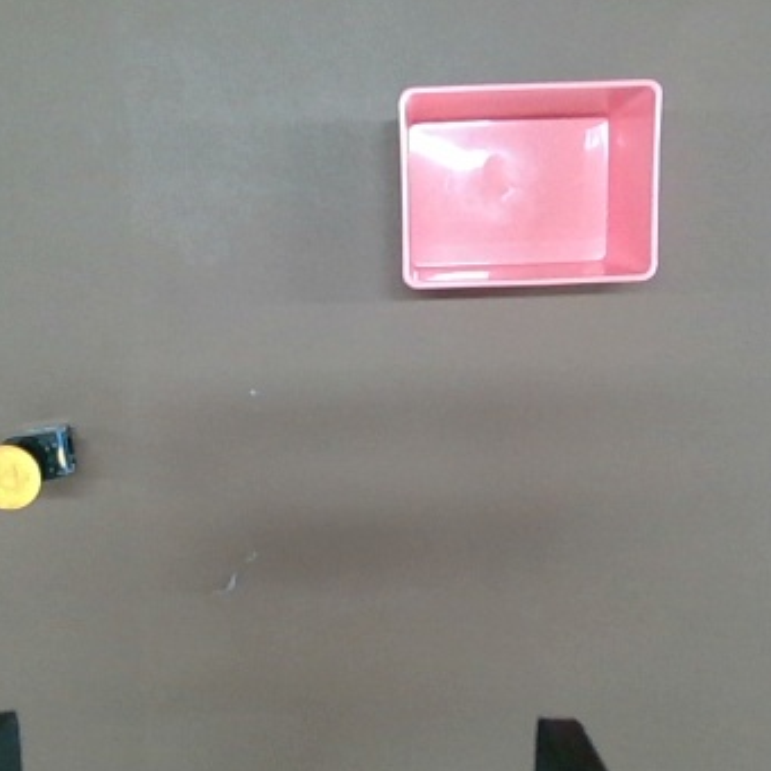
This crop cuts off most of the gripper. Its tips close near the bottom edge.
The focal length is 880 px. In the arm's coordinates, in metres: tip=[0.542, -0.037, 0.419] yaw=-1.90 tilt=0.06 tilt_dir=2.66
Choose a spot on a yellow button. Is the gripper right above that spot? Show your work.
Yellow button: pixel (5, 475)
Going straight down, the gripper lands at: (327, 404)
Gap right in the image ≈ -0.186 m
Gap up in the image ≈ -0.029 m
Image right, in the arm's axes = (cos(yaw), sin(yaw)) = (cos(-1.90), sin(-1.90)) = (-0.323, -0.946)
Image up, in the arm's axes = (-sin(yaw), cos(yaw)) = (0.946, -0.323)
Move = gap right × image right + gap up × image up = -0.186 × (-0.323, -0.946) + (-0.029) × (0.946, -0.323) = (0.033, 0.185) m
New position = tip + move = (0.542, -0.037) + (0.033, 0.185) = (0.575, 0.148) m
Length of the move = √(0.033² + 0.185²) = 0.188 m
Lined up (within 0.02 m)? 0.188 ≥ 0.02, so no
